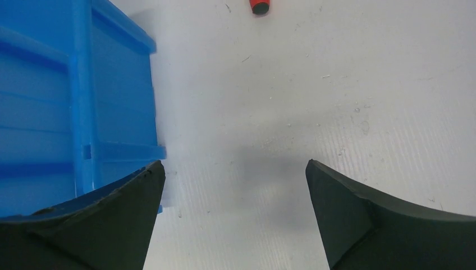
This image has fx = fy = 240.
[request] What's the along-axis gap between the gripper tips and the blue bin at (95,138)? I need it in millimeters. Answer in JSON.
[reply] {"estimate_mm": 42}
[request] Where does the blue bin sit, left or right, with respect to the gripper? Answer in JSON.
[reply] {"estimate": "left"}
